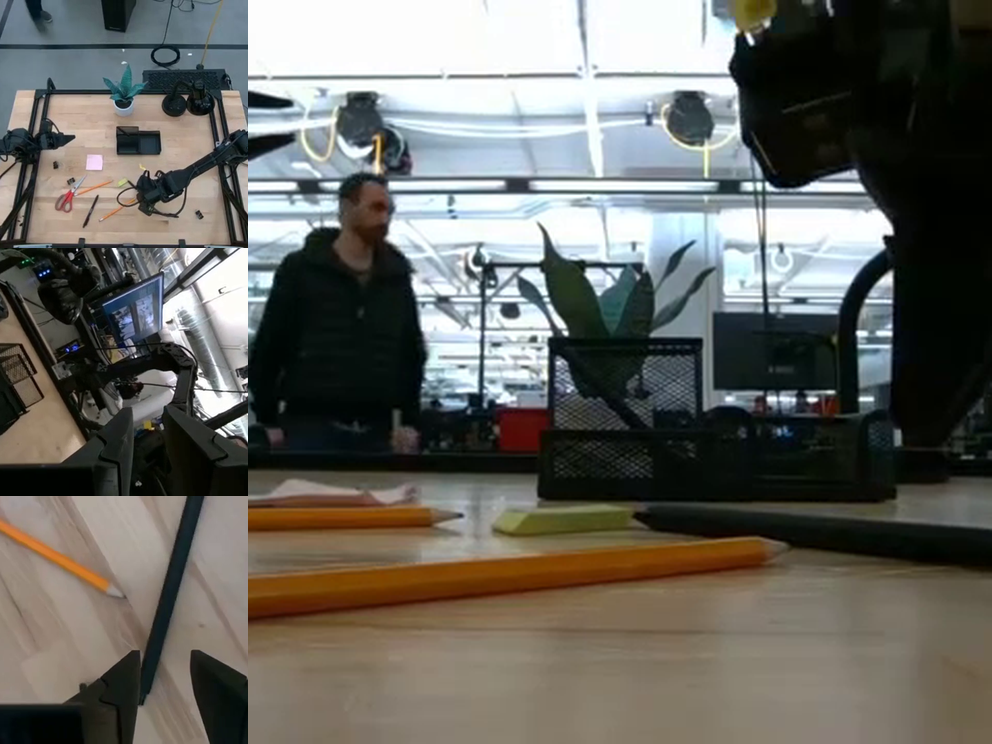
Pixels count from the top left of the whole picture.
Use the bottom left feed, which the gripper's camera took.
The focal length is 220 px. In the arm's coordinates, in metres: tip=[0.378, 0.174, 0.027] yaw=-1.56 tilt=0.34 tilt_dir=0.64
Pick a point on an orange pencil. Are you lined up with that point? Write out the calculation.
Orange pencil: pixel (31, 543)
Where the gripper would land: (170, 646)
Gap right in the image ~ -0.091 m
Gap up in the image ~ 0.067 m
Image right, in the arm's axes = (cos(yaw), sin(yaw)) = (cos(-1.56), sin(-1.56)) = (0.011, -1.000)
Image up, in the arm's axes = (-sin(yaw), cos(yaw)) = (1.000, 0.011)
Move = gap right * image right + gap up * image up = -0.091 * (0.011, -1.000) + 0.067 * (1.000, 0.011) = (0.066, 0.092) m
Goal = tip + move = (0.378, 0.174) + (0.066, 0.092) = (0.444, 0.266) m
Length of the move = sqrt(0.066**2 + 0.092**2) = 0.113 m
Lined up (within 0.02 m)? 0.113 >= 0.02, so no
